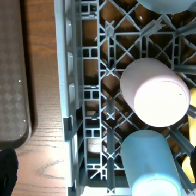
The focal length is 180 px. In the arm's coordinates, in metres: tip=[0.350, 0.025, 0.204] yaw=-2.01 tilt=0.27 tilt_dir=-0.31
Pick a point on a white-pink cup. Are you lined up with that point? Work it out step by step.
White-pink cup: at (159, 92)
Where the gripper would land: (105, 99)
Offset right in the image ~ 0.055 m
Offset up in the image ~ 0.027 m
Image right, in the arm's axes = (cos(yaw), sin(yaw)) = (cos(-2.01), sin(-2.01)) = (-0.425, -0.905)
Image up, in the arm's axes = (-sin(yaw), cos(yaw)) = (0.905, -0.425)
Move = offset right * image right + offset up * image up = 0.055 * (-0.425, -0.905) + 0.027 * (0.905, -0.425) = (0.001, -0.061) m
Target = tip + move = (0.350, 0.025) + (0.001, -0.061) = (0.351, -0.036) m
Distance to move = sqrt(0.001**2 + (-0.061)**2) = 0.061 m
Lined up (within 0.02 m)? 0.061 >= 0.02, so no
